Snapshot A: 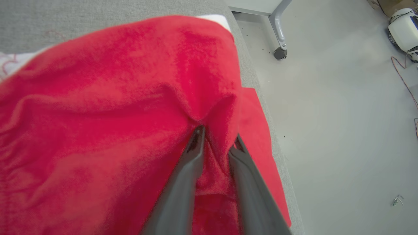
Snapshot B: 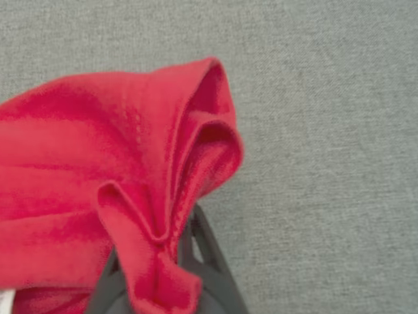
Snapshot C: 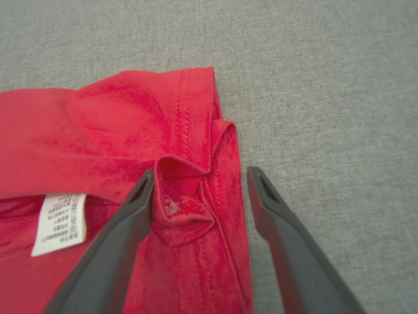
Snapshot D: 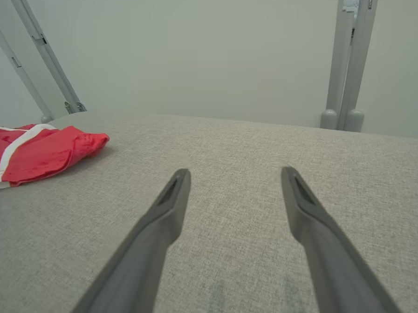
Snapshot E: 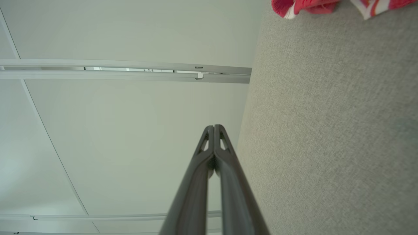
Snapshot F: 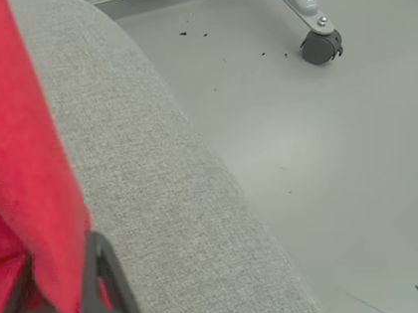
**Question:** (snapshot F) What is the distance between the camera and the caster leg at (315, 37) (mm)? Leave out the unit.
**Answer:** 968

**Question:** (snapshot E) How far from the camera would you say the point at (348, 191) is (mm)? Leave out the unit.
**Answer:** 127

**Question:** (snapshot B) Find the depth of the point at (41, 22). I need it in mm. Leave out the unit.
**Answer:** 187

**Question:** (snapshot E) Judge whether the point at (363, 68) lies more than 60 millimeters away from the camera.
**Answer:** yep

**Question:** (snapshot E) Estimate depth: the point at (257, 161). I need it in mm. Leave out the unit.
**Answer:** 302

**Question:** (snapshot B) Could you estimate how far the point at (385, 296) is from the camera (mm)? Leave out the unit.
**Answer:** 138

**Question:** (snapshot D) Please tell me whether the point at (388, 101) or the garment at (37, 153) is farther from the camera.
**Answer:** point at (388, 101)

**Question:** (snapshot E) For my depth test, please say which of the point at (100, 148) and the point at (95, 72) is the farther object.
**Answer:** point at (100, 148)

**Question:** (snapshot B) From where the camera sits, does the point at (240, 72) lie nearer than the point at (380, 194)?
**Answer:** nope

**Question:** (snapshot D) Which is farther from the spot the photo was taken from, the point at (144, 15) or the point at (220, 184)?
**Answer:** point at (144, 15)

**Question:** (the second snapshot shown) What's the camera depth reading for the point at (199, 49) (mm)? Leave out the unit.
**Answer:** 183

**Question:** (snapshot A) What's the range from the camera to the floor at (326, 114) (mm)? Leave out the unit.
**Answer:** 867

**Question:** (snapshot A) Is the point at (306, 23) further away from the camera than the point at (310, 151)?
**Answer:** yep

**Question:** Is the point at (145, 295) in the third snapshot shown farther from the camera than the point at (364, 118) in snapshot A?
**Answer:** nope

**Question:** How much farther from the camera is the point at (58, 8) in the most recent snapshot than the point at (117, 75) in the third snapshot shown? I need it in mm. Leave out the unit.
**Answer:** 228

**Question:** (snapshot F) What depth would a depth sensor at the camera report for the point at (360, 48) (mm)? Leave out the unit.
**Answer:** 1060

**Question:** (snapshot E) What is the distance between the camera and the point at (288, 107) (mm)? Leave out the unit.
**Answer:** 212

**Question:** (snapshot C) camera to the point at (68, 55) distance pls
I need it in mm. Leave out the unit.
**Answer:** 143

